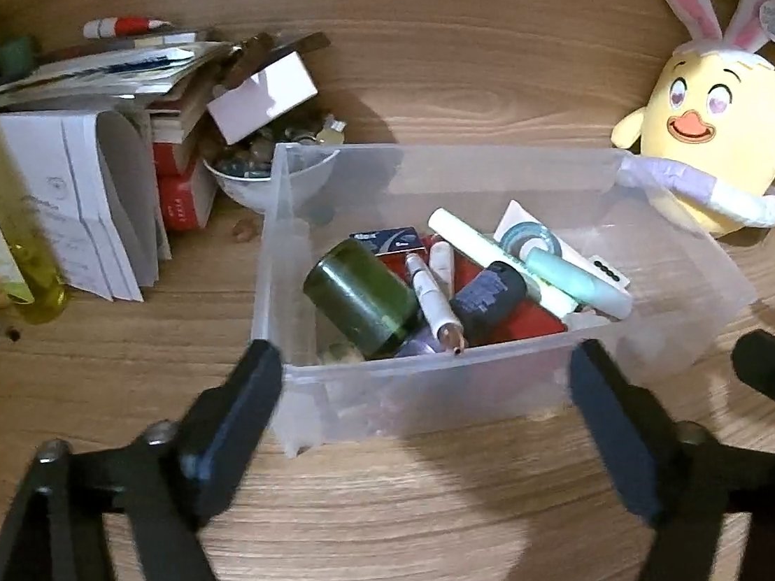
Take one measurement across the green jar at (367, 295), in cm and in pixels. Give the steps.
Actual size ≈ 4.0 cm
Edges: (335, 326), (393, 272)
Size in pixels = √((393 − 335)² + (326 − 272)²) = 79 px
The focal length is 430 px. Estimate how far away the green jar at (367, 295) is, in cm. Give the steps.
Depth = focal length × actual size / size in pixels = 430 × 4.0 / 79 = 21.8 cm
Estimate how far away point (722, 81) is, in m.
0.280
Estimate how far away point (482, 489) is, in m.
0.178
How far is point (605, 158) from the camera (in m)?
0.305
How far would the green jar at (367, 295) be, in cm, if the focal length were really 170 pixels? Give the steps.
Depth = focal length × actual size / size in pixels = 170 × 4.0 / 79 = 8.6 cm
